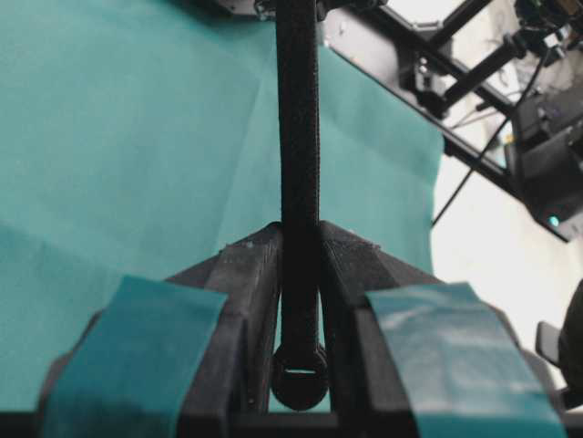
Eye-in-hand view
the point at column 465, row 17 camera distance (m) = 0.997
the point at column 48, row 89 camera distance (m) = 0.440
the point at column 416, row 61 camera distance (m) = 0.958
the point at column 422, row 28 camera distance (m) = 1.025
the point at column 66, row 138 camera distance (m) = 0.427
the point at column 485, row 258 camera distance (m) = 2.353
